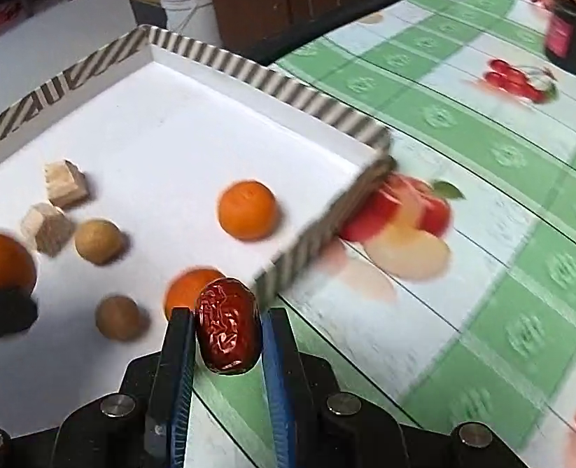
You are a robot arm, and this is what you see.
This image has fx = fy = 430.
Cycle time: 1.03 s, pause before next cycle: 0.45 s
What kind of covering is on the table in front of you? A green and white checked tablecloth with fruit pictures
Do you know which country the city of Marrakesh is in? Morocco
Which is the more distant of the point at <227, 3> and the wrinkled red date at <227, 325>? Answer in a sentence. The point at <227, 3> sits farther back.
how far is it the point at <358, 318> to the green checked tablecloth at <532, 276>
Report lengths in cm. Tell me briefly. Somewhere around 9.9 cm.
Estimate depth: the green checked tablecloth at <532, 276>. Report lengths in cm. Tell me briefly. Around 20.4 cm.
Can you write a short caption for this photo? A gripper holds a shiny dark red item beside a white tray with small round objects and cubes in it.
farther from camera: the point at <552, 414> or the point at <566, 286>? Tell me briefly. The point at <566, 286>, I'd say.
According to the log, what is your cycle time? 1.03 s
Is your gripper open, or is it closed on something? Closed on an object
